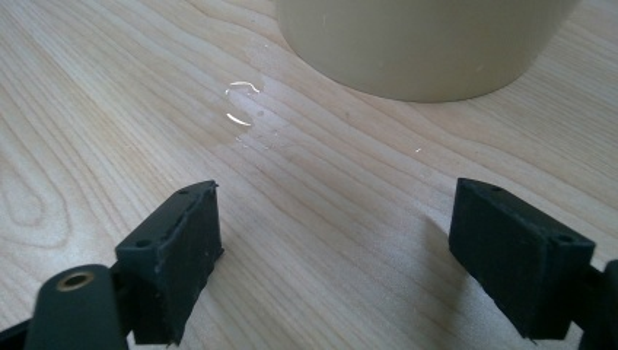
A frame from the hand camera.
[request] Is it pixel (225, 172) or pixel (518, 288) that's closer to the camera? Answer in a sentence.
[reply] Depth-wise, of pixel (225, 172) and pixel (518, 288), the nearer is pixel (518, 288).
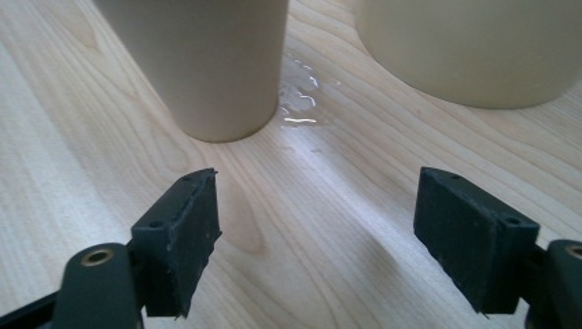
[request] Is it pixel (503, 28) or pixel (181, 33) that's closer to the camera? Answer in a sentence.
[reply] Depth-wise, of pixel (503, 28) and pixel (181, 33), the nearer is pixel (181, 33).
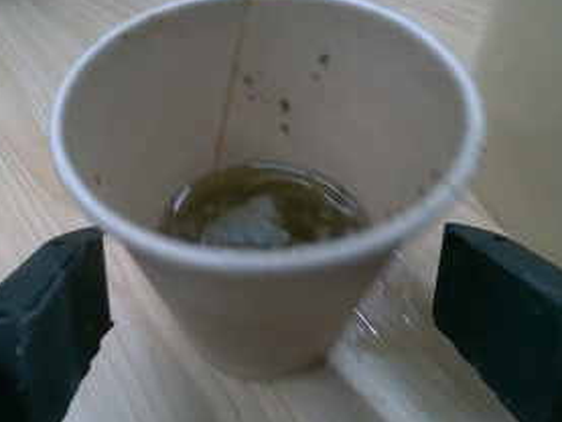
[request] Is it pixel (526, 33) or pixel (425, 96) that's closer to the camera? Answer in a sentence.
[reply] Depth-wise, of pixel (526, 33) and pixel (425, 96), the nearer is pixel (425, 96).
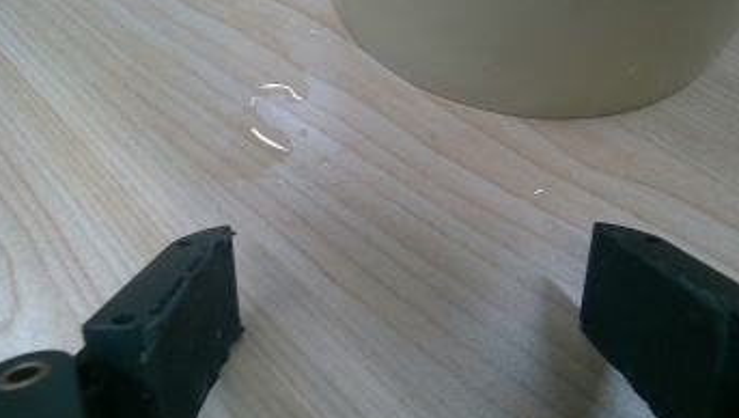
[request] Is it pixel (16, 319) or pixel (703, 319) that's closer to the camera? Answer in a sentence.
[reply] Depth-wise, of pixel (16, 319) and pixel (703, 319), the nearer is pixel (703, 319).
